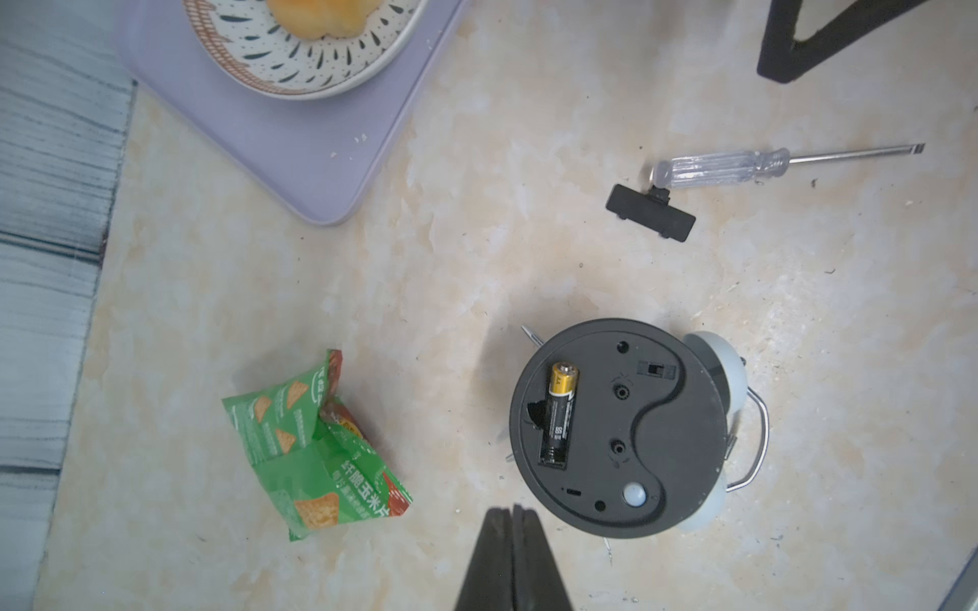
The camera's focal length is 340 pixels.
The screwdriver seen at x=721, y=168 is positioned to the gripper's right.
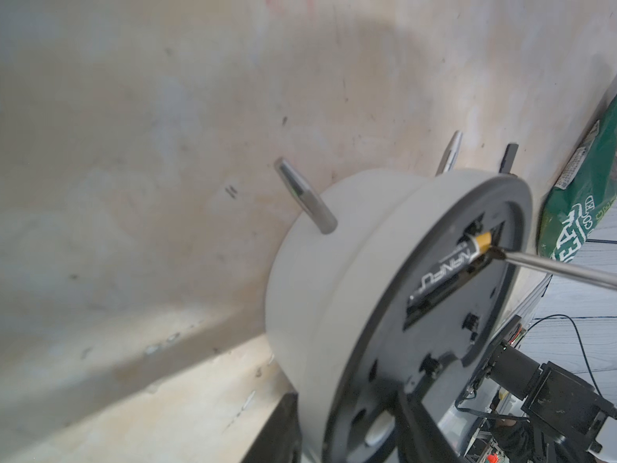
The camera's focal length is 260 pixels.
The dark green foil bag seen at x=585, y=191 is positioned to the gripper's right.
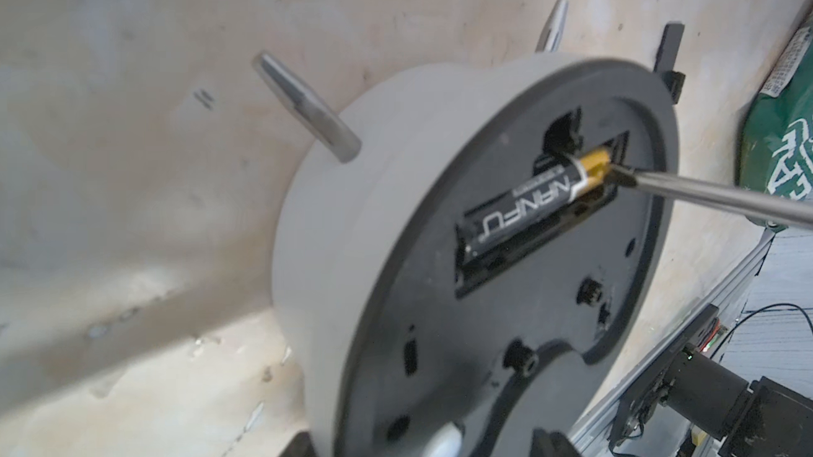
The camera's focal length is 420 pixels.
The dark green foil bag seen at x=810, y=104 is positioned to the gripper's right.
